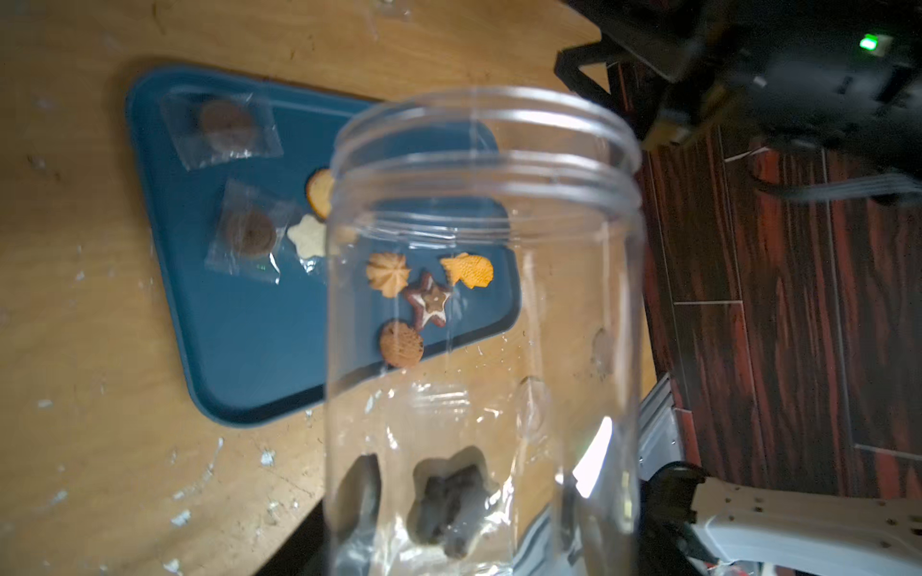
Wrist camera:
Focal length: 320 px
Operator: Compared with the jaws, is the dark blue rectangular tray @ 251,329 on the left or the right?
Robot: left
Operator: What's the camera depth reading for the dark blue rectangular tray @ 251,329, in inches? Number only.
Robot: 9.0
